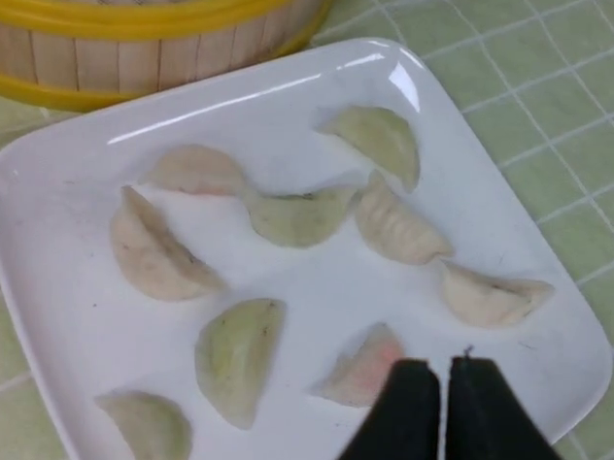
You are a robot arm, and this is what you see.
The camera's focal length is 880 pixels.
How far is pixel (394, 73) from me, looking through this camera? 470 millimetres.
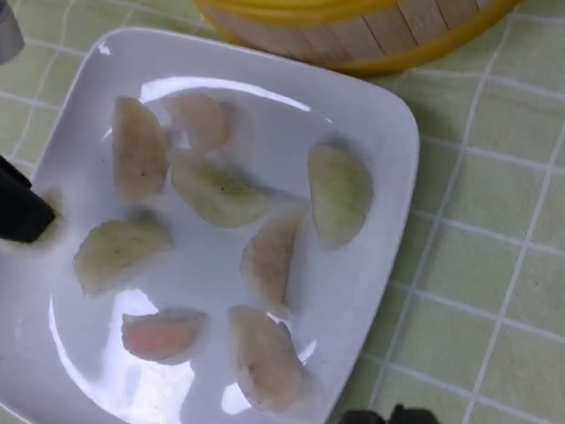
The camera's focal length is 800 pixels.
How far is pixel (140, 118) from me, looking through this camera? 488 millimetres.
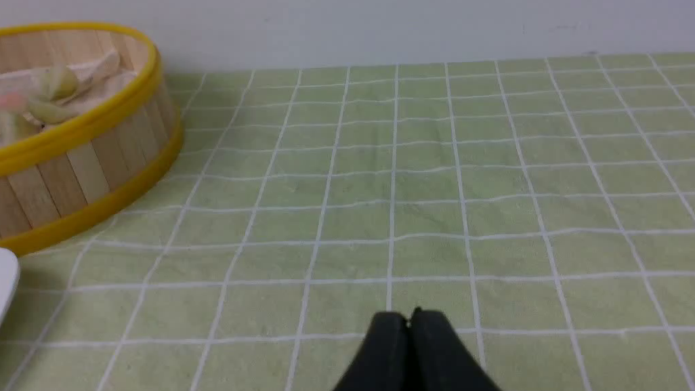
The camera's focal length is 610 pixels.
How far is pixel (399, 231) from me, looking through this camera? 391 millimetres.
